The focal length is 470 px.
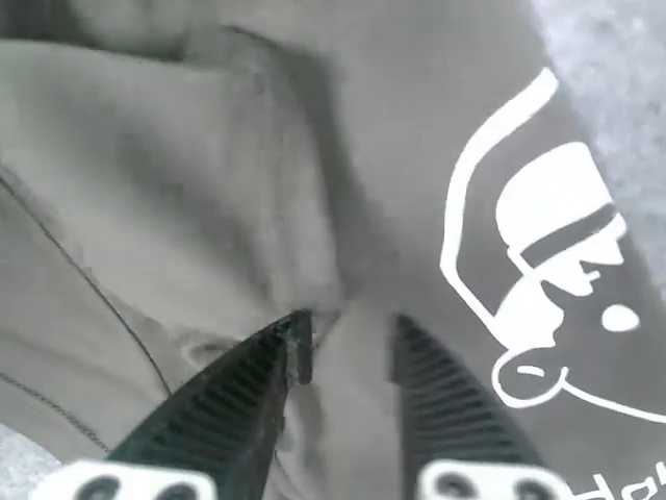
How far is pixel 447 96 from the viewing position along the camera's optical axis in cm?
12.1

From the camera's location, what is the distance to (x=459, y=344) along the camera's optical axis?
15.2 cm

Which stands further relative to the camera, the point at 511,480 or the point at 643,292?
the point at 643,292

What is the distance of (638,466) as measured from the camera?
0.180m

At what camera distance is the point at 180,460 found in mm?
79

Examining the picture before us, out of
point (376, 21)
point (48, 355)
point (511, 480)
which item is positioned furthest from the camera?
point (48, 355)

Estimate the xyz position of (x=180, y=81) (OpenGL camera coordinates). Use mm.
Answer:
(-40, 42, -116)

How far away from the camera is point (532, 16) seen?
0.393ft

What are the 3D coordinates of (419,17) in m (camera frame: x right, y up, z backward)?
(0.018, 0.056, -0.113)

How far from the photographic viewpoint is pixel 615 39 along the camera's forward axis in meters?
0.122

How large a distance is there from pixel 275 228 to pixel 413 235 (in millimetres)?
40

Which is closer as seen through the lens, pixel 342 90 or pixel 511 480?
pixel 511 480

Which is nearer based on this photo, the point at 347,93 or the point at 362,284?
the point at 347,93

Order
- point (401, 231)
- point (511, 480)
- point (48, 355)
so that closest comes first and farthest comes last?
point (511, 480), point (401, 231), point (48, 355)

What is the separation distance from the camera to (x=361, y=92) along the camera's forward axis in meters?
0.121

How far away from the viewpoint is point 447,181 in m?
0.130

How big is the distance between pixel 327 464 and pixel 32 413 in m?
0.112

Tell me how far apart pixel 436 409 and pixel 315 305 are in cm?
5.6

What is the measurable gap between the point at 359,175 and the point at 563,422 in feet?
0.383

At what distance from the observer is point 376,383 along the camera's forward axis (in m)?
0.159

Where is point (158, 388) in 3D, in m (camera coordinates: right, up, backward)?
(-0.064, -0.048, -0.164)

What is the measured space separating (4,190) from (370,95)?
10.7cm

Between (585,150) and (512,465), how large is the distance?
0.091 metres
